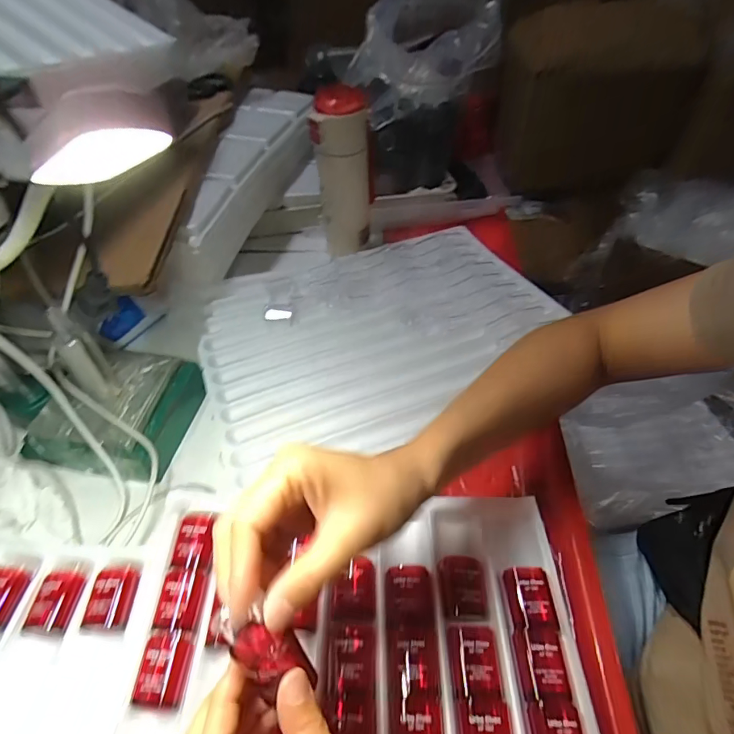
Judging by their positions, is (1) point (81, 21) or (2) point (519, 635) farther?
(1) point (81, 21)

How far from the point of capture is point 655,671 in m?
0.331

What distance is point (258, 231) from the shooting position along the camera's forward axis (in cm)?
70.9

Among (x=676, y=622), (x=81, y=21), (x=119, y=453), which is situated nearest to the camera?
(x=676, y=622)

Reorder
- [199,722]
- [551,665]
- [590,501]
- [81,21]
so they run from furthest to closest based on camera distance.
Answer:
[590,501] > [81,21] > [551,665] > [199,722]

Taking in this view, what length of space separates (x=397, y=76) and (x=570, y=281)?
76.4 cm

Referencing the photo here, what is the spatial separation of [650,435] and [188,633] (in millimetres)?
808

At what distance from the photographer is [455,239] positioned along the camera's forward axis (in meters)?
0.635

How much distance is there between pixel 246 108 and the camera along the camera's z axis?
76.0 centimetres

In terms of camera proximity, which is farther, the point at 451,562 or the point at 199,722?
the point at 451,562

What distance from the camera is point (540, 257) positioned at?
124.1 centimetres

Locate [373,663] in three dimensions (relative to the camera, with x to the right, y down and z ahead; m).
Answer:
(0.004, 0.194, 0.285)

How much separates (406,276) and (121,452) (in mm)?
369

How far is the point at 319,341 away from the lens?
0.509m

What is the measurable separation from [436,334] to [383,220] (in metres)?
0.281

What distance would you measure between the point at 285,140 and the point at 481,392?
1.878 feet

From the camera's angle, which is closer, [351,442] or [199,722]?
[199,722]

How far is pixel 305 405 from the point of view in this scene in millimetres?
446

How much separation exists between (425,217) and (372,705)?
636 mm

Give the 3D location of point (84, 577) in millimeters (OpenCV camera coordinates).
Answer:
(-215, 161, 331)

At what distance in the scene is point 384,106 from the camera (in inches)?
25.97

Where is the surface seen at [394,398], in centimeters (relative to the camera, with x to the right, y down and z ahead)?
(2.7, 3.2, 44.5)

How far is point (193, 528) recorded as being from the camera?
34.4 cm
